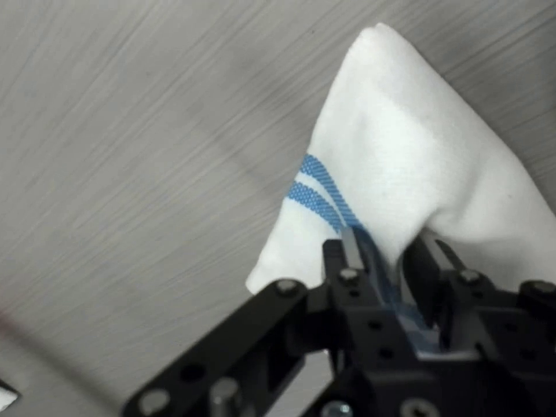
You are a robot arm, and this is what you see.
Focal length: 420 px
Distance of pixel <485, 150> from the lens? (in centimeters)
around 15.4 cm
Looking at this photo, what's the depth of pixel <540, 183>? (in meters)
around 0.184 m
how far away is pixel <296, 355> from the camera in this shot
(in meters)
around 0.120 m
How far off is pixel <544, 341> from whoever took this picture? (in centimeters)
around 9.1 cm
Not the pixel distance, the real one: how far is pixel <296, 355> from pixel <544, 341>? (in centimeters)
around 6.2 cm
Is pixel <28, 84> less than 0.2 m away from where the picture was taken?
no
